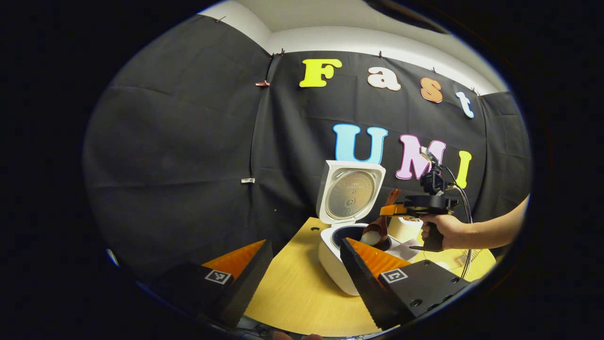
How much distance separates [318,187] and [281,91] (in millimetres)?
769

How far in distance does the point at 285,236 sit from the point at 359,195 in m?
0.76

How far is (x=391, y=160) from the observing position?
2.591 ft

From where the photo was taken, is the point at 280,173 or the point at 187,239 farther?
the point at 280,173

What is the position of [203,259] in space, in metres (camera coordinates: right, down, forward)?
(-0.530, 0.522, 0.543)

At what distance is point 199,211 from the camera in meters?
0.57

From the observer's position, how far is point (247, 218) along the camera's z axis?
91.4 centimetres

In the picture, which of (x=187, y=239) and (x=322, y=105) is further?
(x=322, y=105)

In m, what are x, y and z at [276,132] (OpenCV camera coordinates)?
(-0.177, -0.298, 0.935)

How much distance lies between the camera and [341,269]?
12.05 inches

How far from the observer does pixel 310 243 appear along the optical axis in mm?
602

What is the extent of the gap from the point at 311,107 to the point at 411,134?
66.4 centimetres

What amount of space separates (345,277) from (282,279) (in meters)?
0.20

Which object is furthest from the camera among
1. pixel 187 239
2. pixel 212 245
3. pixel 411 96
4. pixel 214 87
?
pixel 411 96

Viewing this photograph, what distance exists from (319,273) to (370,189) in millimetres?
373

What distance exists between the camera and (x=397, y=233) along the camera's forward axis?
52.1 centimetres

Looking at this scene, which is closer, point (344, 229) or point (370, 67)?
point (344, 229)

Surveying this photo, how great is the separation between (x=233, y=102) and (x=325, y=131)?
57.4 centimetres

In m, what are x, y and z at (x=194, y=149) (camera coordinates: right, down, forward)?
(-0.476, -0.117, 0.530)

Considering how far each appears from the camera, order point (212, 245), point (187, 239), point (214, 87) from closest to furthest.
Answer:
point (187, 239) < point (214, 87) < point (212, 245)

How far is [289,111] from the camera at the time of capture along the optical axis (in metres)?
0.89

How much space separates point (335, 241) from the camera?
417 millimetres

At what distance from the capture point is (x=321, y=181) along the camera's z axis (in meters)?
0.46
